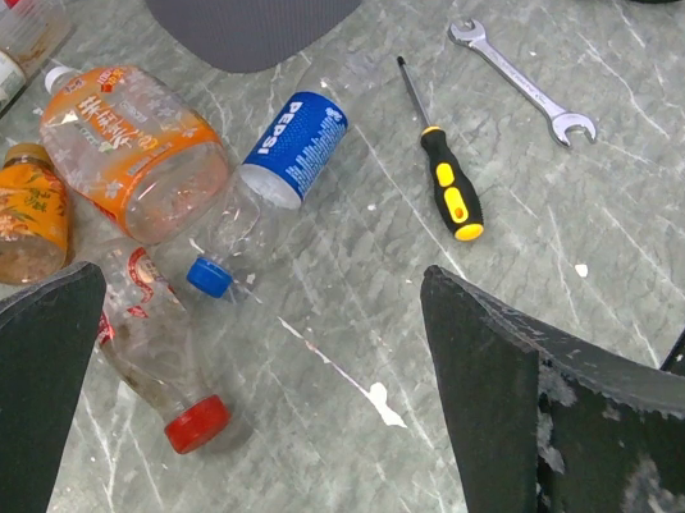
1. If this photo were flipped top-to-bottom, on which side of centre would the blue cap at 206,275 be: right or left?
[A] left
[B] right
A
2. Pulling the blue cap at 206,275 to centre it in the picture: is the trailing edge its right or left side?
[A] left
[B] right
A
